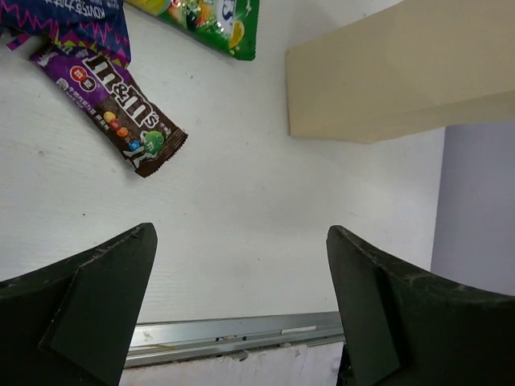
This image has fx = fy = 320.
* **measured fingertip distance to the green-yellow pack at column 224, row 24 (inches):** 9.7
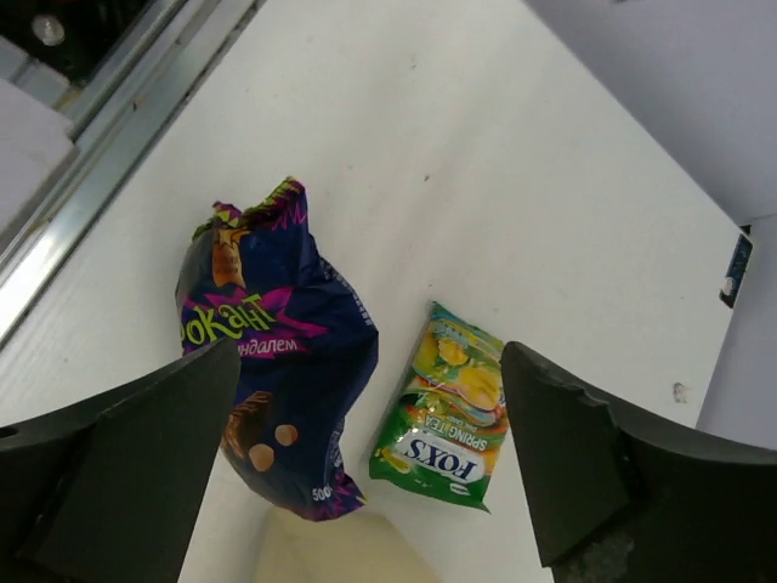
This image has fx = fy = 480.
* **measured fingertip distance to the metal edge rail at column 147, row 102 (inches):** 13.4
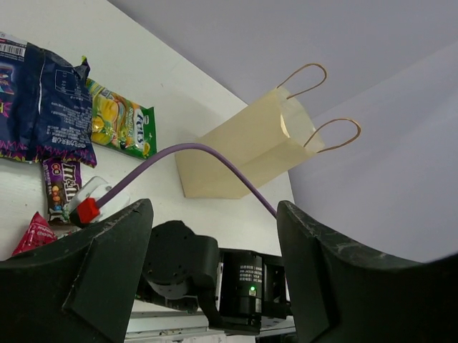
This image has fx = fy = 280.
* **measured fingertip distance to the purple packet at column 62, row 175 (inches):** 14.4
